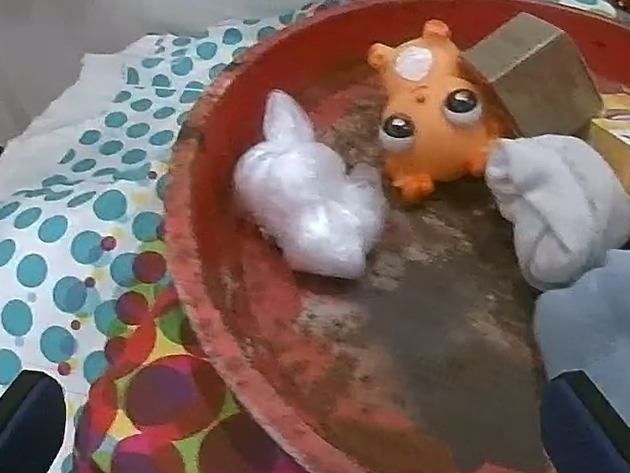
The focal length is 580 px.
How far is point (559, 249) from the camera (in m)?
0.19
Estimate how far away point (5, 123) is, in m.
1.07
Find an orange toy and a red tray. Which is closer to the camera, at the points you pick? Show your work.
Orange toy: at (436, 131), depth ≈ 23.6 cm
Red tray: at (400, 383), depth ≈ 19.0 cm
Depths: 19.0 < 23.6
Closer to the camera: red tray
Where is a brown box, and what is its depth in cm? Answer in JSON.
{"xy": [529, 63], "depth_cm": 22.0}
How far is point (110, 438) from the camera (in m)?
0.18
